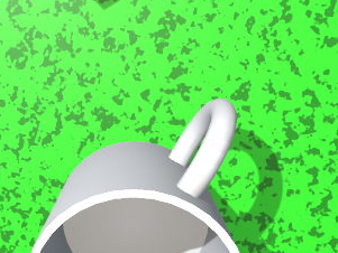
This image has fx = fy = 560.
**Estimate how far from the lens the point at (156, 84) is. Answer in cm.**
29.2 centimetres

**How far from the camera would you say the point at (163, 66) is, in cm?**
29.1 centimetres

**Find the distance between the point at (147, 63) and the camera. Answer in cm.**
29.0 centimetres

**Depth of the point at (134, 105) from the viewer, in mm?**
293 millimetres

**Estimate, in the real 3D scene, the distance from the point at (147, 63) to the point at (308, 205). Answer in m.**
0.112 metres

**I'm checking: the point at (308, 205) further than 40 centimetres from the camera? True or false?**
false

